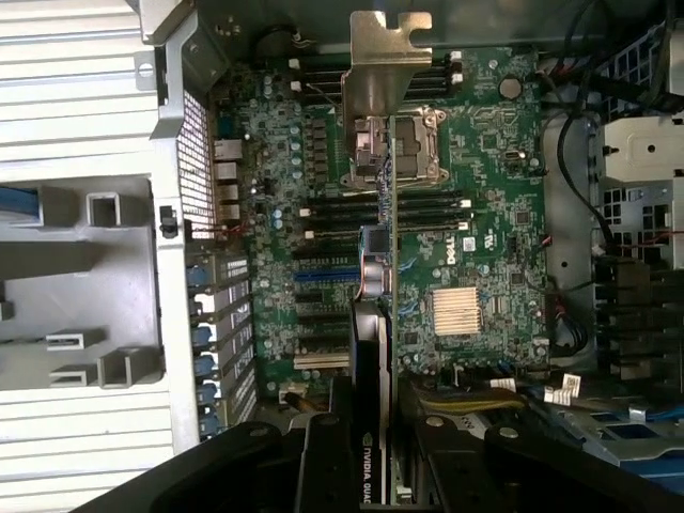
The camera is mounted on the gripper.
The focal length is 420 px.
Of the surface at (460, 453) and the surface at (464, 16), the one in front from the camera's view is the surface at (460, 453).
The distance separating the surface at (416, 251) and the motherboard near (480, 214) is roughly 71 mm.
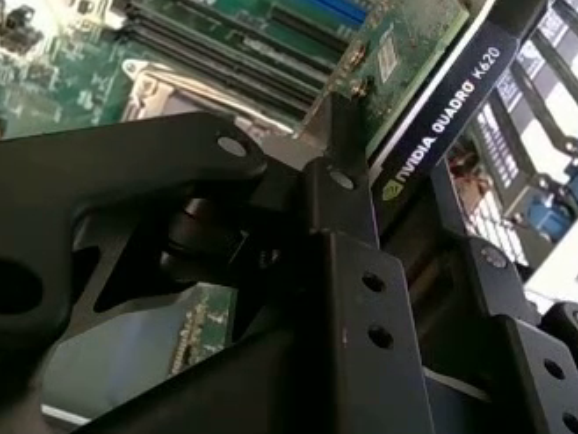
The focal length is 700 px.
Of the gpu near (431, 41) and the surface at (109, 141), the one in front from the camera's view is the surface at (109, 141).
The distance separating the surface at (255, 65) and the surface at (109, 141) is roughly 308 mm.
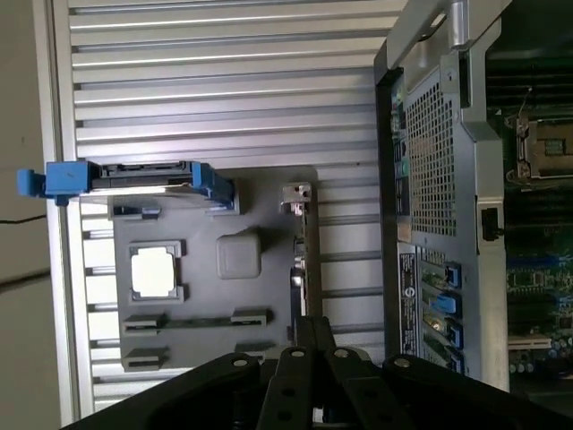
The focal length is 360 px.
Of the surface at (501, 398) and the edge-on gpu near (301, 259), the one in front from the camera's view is the surface at (501, 398).
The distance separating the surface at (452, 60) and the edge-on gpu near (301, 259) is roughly 180 mm.
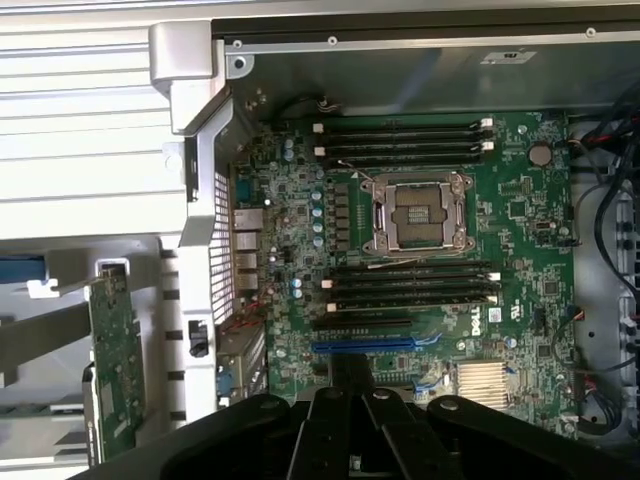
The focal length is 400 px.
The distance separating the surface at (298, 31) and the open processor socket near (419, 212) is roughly 197 mm.
